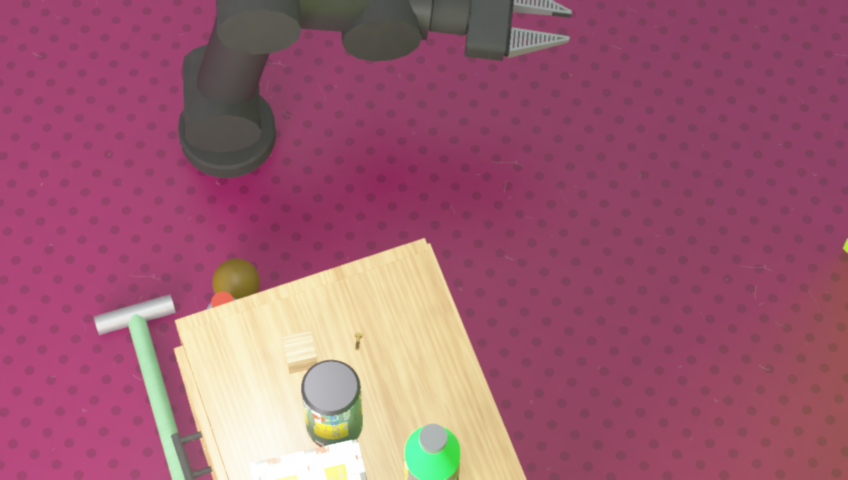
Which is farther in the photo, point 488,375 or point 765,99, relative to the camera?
point 765,99

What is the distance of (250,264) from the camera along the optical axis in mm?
2697

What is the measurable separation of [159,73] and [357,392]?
936 mm

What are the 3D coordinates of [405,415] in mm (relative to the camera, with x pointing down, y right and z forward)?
(203, -21, 2233)

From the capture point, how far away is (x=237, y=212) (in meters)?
2.790

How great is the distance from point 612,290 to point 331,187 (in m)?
0.434

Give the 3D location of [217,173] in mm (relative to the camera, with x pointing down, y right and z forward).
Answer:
(-96, -299, 2798)

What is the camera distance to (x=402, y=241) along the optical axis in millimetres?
2771

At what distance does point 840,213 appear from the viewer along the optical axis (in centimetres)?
279.5

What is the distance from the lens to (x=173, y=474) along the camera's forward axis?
2596 mm

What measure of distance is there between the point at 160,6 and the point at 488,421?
1024mm

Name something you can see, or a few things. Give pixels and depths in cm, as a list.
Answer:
- bottle (432, 454): 207.1 cm
- ball (236, 278): 267.3 cm

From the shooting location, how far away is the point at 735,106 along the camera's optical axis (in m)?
2.871

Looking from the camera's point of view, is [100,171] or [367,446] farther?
[100,171]

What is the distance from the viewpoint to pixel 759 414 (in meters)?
2.661

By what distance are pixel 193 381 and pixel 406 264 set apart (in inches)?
11.37

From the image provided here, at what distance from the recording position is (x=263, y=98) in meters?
2.835

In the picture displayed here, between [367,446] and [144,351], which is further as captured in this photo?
[144,351]
